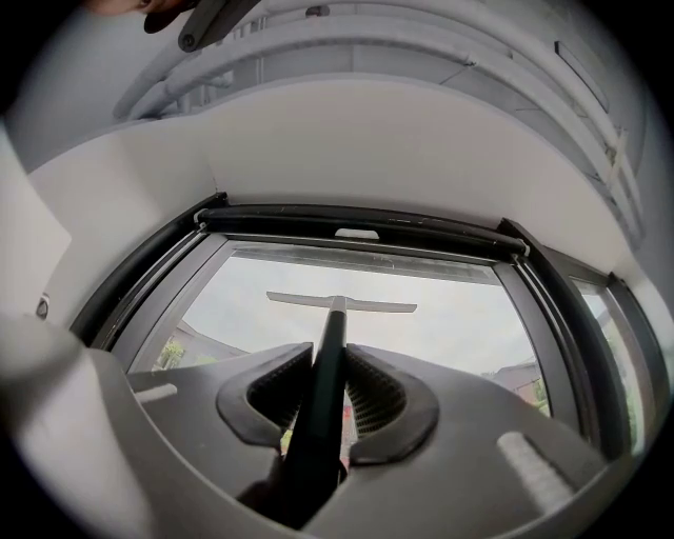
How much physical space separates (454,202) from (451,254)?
0.177 meters

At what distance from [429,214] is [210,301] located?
571mm

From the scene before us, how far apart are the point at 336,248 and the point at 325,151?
234 mm

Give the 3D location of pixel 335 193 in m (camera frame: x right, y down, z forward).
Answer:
(0.005, -0.184, 0.385)

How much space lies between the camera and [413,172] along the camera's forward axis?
316mm

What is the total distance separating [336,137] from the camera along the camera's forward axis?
0.968 ft

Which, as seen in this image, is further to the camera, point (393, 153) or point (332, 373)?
point (393, 153)

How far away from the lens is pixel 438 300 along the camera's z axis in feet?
0.946

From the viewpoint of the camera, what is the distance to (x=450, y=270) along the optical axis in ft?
1.094

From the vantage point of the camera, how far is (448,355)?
216 mm

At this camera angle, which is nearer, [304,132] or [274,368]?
[274,368]

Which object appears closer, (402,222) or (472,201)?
(402,222)

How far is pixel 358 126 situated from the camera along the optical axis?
0.273m

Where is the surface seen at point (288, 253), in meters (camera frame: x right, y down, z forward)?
(-0.114, -0.030, 0.389)

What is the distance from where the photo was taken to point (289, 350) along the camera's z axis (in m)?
0.087

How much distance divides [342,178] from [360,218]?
148mm

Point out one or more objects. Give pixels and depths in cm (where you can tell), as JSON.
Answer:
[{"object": "window glass", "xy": [453, 316]}, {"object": "squeegee", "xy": [338, 304], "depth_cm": 16.2}]

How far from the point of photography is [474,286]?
0.977 feet
